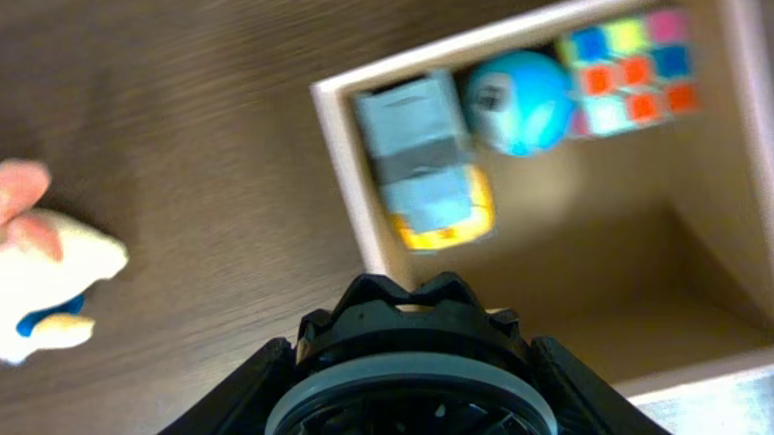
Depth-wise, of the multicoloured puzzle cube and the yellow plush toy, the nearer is the multicoloured puzzle cube.
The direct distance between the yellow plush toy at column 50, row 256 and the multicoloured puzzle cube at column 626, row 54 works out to 0.37 m.
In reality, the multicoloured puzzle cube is 0.06 m wide.
